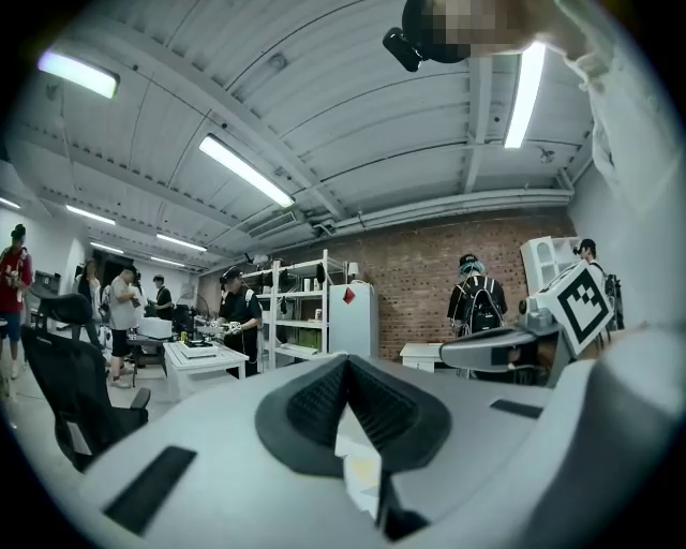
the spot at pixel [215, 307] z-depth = 4.260 m
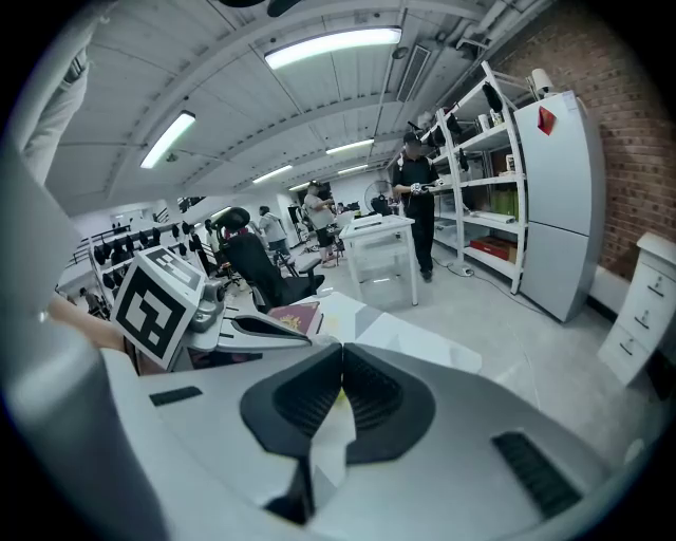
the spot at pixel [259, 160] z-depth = 3.341 m
